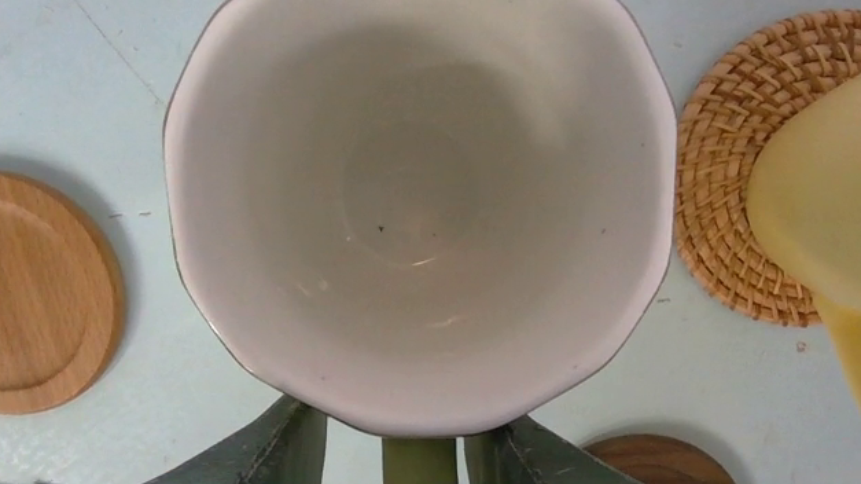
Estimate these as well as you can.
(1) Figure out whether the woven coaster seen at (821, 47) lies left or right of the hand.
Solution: Right, as far as I can tell.
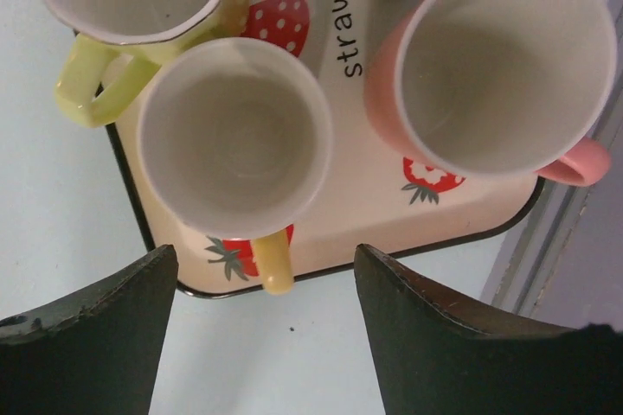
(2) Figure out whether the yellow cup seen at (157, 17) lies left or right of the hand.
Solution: Left, as far as I can tell.
